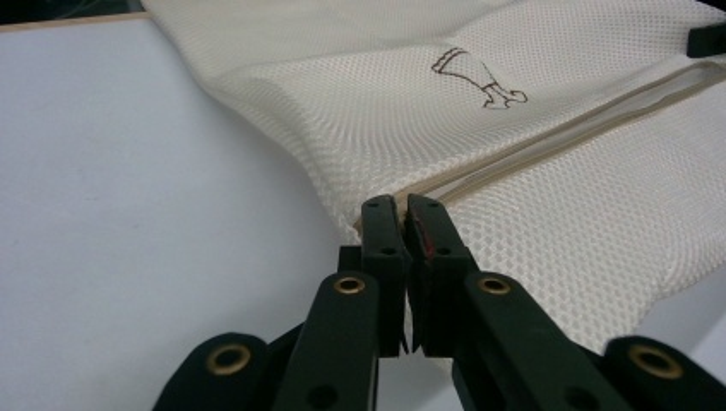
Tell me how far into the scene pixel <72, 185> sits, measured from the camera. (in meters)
Approximately 0.206 meters.
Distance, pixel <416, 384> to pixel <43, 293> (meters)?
Approximately 0.177 meters.
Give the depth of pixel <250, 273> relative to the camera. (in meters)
Approximately 0.191 meters.
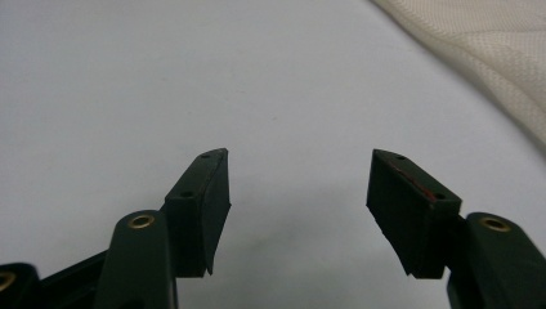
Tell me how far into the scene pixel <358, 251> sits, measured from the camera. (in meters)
Approximately 0.128 meters.
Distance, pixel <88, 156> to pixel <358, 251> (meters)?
Approximately 0.144 meters.
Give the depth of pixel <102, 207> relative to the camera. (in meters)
Approximately 0.129 meters.
